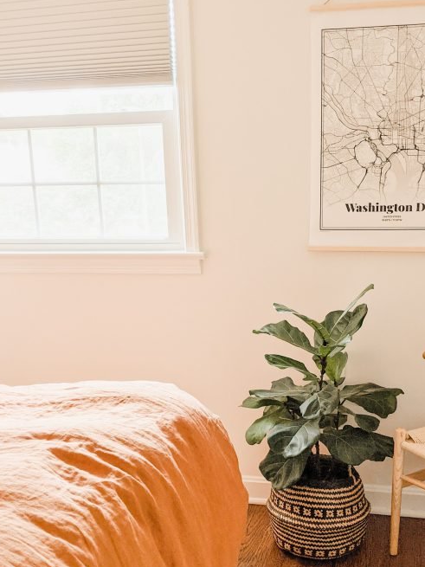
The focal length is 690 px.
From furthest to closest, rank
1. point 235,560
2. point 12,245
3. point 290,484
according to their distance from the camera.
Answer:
point 12,245
point 290,484
point 235,560

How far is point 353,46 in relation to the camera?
2.50 m

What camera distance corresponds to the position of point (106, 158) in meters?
2.94

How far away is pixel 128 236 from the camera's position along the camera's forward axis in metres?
2.94

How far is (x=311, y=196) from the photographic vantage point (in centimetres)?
261

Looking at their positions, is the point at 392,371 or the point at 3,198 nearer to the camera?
the point at 392,371

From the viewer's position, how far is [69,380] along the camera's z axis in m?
2.99

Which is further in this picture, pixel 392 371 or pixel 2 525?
pixel 392 371

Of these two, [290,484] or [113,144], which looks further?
[113,144]

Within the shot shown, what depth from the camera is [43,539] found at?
1.10 m

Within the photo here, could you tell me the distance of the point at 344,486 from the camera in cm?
227

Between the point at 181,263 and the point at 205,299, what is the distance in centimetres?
17

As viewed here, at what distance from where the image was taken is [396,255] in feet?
8.39

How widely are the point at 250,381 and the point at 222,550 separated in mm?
1185

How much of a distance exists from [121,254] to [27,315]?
536mm

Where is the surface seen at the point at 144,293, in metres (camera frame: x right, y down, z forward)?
(-0.28, 0.04, 2.86)

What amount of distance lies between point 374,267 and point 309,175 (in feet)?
1.39

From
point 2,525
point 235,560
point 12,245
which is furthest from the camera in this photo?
point 12,245

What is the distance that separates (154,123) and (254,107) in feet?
1.44

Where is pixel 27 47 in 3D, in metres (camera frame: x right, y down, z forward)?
(-0.74, -0.94, 2.89)

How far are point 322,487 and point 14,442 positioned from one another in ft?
3.86

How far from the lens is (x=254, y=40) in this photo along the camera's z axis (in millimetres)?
2617

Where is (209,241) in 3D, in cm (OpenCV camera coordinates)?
(-1, -16, 276)
